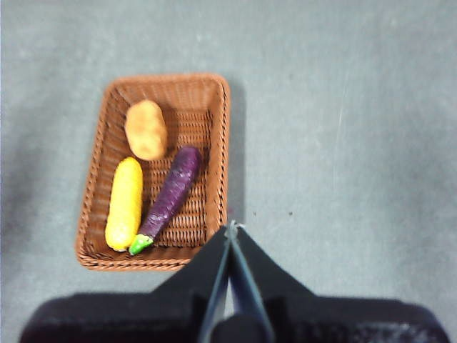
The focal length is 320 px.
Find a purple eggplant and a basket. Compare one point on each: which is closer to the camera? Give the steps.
Purple eggplant: pixel (184, 169), depth ≈ 45.1 cm
Basket: pixel (193, 100), depth ≈ 51.9 cm
Comparison: 45.1 < 51.9
Closer to the camera: purple eggplant
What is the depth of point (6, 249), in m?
0.48
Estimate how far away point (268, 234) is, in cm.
46.4
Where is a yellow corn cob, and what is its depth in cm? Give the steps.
Position in the image: (124, 216)
Opposite edges: (118, 251), (133, 158)
Span in pixels = √((133 − 118)² + (251 − 158)²) = 94 px
True span ≈ 13.1 cm
Distance = focal length × true span / span in pixels = 320 × 13.1 / 94 = 44.6 cm
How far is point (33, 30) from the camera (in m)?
0.64
